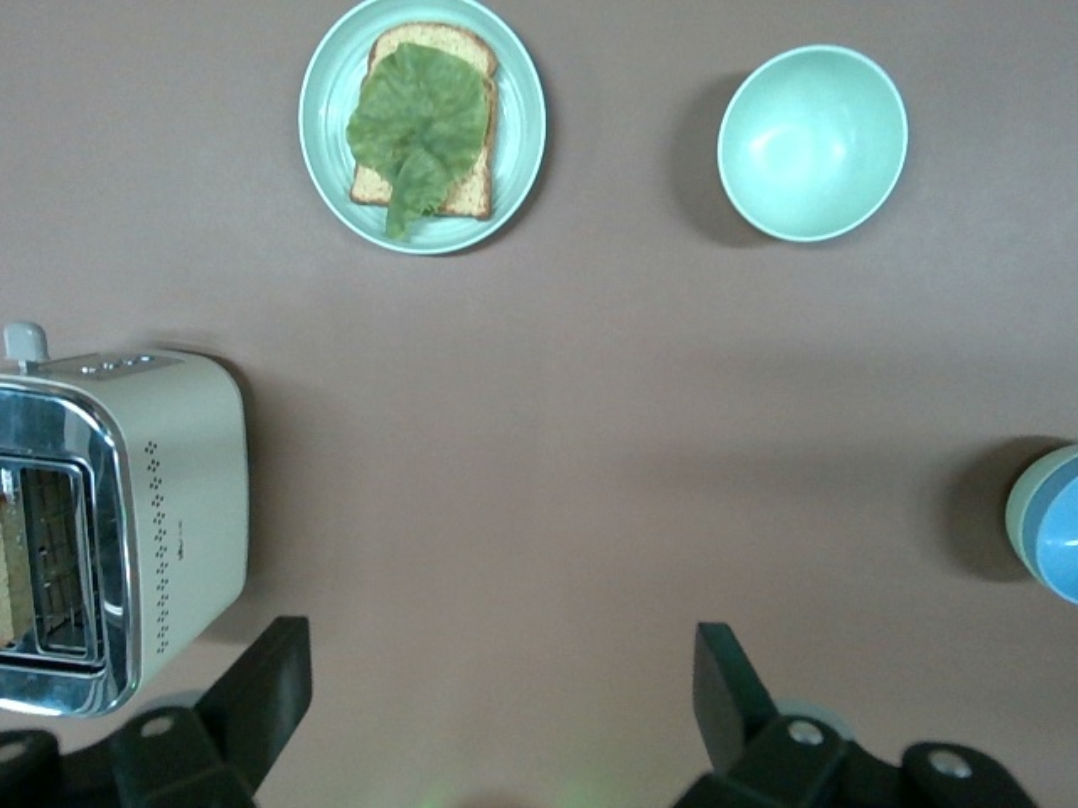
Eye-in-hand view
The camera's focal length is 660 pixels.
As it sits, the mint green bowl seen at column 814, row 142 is 45 mm tall.
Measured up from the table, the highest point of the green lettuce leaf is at 39 mm.
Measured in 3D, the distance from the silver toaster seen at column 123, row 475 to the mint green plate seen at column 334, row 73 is 346 mm.
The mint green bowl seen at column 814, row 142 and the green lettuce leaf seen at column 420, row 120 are 309 mm apart.
